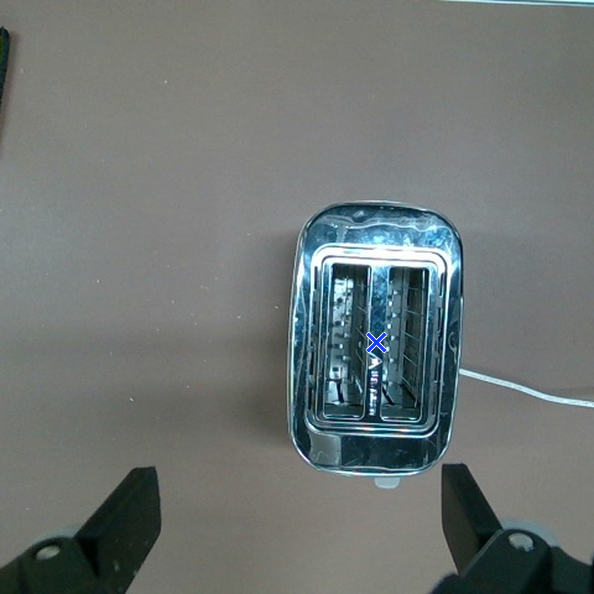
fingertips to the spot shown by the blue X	27.5 cm.
